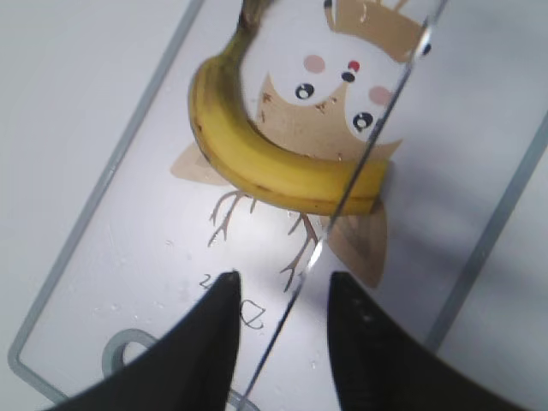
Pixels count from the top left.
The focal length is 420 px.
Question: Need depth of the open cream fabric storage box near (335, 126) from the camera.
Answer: open cream fabric storage box not visible

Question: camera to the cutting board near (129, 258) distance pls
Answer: approximately 26.5 centimetres

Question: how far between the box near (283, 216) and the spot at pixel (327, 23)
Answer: can't see any box

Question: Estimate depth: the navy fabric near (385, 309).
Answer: no navy fabric visible

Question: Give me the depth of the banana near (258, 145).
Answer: approximately 23.1 centimetres

